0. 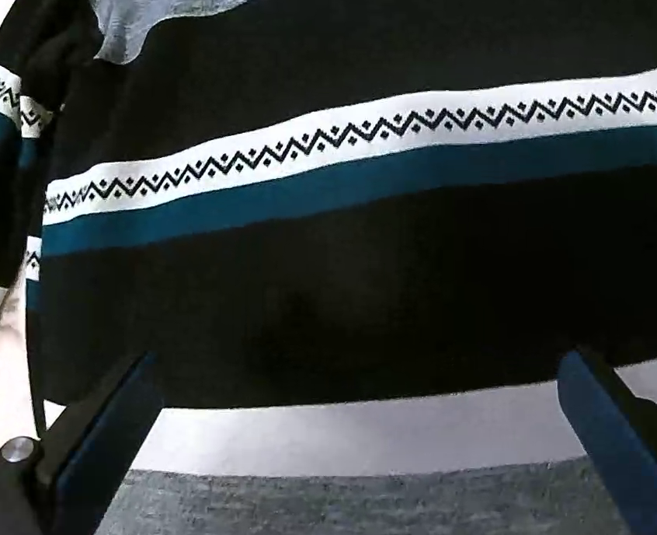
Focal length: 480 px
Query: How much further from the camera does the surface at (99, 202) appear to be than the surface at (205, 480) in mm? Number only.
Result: 36
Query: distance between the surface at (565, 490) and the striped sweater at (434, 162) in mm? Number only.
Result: 119
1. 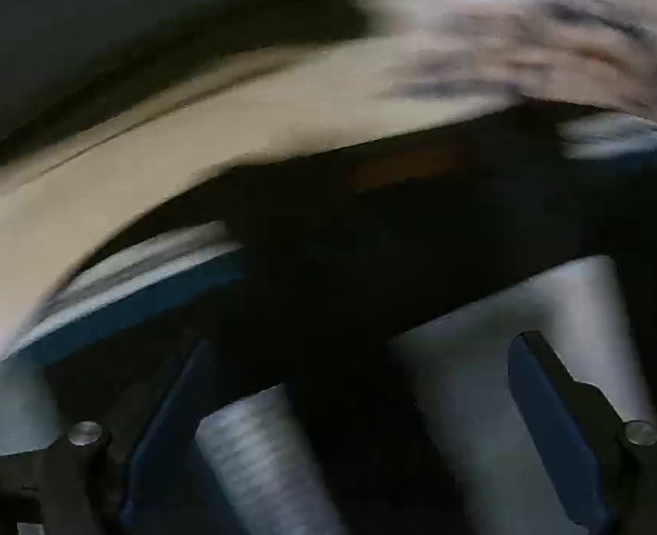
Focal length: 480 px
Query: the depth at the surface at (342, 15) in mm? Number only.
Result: 254
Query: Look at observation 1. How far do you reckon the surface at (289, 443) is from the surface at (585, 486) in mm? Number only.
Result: 138
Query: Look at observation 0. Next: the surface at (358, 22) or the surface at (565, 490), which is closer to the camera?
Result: surface at (565, 490)
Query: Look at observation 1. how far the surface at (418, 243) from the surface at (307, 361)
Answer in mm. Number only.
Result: 70
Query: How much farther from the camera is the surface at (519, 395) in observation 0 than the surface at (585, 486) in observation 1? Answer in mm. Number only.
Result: 67
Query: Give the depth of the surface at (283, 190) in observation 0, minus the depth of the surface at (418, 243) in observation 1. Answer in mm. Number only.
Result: -35
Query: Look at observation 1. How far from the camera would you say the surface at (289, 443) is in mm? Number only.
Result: 188
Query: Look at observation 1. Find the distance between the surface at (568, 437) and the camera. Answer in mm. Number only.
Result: 77
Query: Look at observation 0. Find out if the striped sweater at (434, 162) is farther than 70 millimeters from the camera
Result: yes
